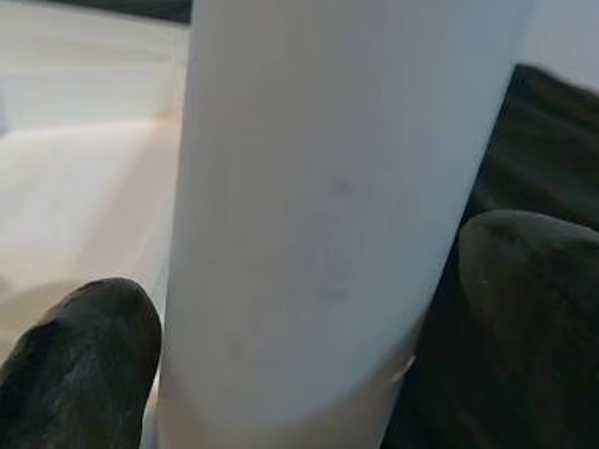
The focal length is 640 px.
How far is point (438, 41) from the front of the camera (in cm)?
6.3

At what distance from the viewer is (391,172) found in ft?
0.223

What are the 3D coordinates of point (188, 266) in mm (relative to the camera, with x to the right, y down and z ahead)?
(-15, 5, 82)

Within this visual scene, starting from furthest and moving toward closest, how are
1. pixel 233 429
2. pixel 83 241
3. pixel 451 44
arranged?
pixel 83 241
pixel 233 429
pixel 451 44

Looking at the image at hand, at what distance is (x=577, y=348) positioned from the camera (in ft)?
0.239

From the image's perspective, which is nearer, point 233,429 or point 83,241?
point 233,429

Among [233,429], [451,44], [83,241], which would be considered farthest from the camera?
[83,241]

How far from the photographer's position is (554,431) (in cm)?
7.8

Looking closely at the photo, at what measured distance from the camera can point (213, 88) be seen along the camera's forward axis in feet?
0.228

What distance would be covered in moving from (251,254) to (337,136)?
0.059 ft

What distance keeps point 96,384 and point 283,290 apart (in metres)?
0.024

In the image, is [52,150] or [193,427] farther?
[52,150]

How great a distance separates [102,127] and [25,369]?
288mm

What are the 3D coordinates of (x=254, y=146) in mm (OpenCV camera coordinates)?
(-5, -9, 70)

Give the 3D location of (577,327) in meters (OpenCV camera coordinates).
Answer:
(0.031, 0.011, 0.073)

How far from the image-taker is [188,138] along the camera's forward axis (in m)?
0.077

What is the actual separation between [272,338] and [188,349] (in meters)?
0.015

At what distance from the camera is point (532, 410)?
0.081 metres

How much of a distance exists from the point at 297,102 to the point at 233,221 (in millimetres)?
17

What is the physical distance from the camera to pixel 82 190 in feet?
0.944

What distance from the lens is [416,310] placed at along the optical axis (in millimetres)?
83

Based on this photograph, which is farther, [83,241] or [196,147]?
[83,241]

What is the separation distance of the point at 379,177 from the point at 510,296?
28 mm
